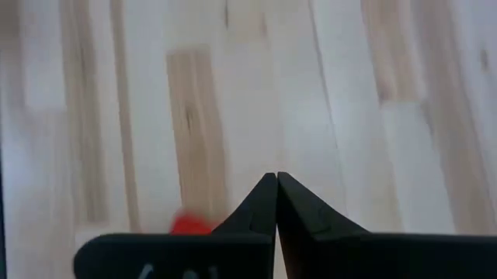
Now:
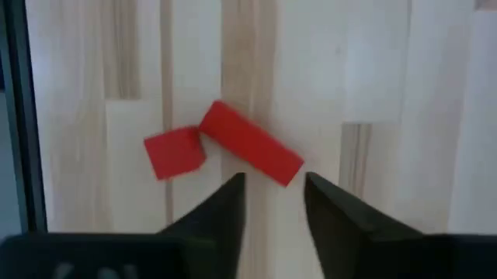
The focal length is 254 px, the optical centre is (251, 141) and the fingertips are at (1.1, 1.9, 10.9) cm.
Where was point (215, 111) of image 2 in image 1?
[180, 225]
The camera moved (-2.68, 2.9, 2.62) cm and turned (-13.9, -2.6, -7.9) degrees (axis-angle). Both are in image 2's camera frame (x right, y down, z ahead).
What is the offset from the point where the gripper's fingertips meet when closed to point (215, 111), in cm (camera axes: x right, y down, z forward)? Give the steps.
Match in image 1: (180, 225)
Lens distortion: small
Without the rotation = (180, 225) rotated by (13.9, 2.6, 7.9) degrees = (189, 151)
Shift in y = 151 - 111 = 40 px
Pixels from centre = 151 - 141 = 10 px
Depth = (focal length * move down - pixels from centre * move ahead) / shift = (254 * 2.9 - 10 * 2.62) / 40 = (736.6 - 26.2) / 40 = 710.4 / 40 = 17.8 cm
Right of the camera = (x - centre x) * depth / focal length = (215 - 251) * 17.8 / 254 = -2.5 cm
Down from the camera = (y - centre y) * depth / focal length = (111 - 141) * 17.8 / 254 = -2.1 cm
From the fingertips = (right, down, depth) - fingertips = (-2.5, -2.1, 17.8) - (1.1, 1.9, 10.9) = (-3.6, -4.0, 6.9) cm
Between the fingers? no
